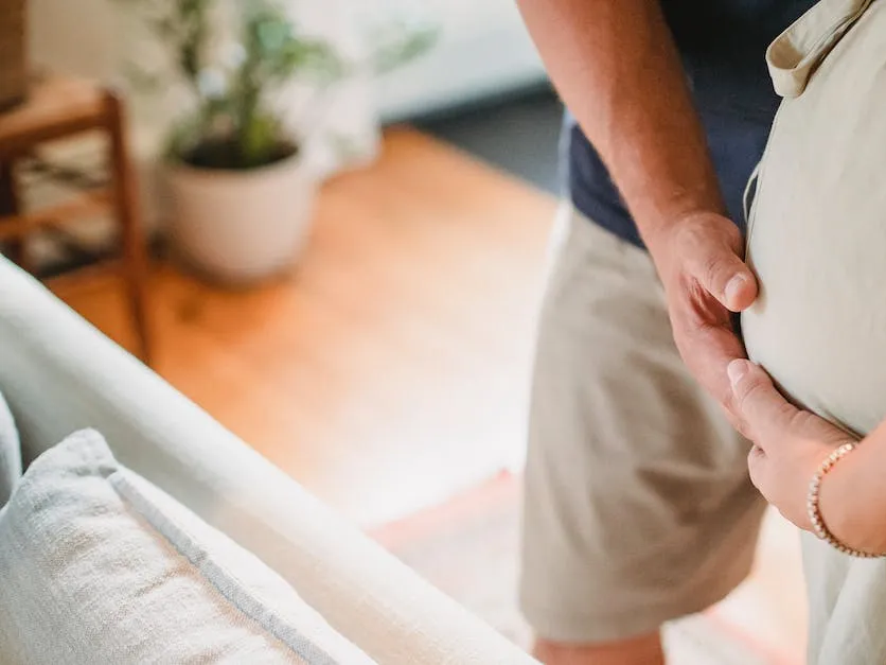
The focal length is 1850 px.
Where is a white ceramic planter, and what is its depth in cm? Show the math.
Location: (242, 217)
Edge pixels: (172, 225), (312, 213)
Size in pixels = √((312 − 172)² + (225 − 213)²) = 141 px
True size ≈ 20.7 cm
Depth = focal length × true size ÷ size in pixels = 1850 × 20.7 ÷ 141 = 271.6 cm
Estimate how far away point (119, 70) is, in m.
2.77
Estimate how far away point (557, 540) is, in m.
1.63
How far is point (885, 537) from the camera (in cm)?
128.2
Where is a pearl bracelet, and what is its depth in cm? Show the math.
Location: (818, 507)
Edge pixels: (821, 461), (850, 556)
Size in pixels = √((850 − 821)² + (556 − 461)²) = 99 px
True size ≈ 6.9 cm
Depth = focal length × true size ÷ size in pixels = 1850 × 6.9 ÷ 99 = 128.9 cm
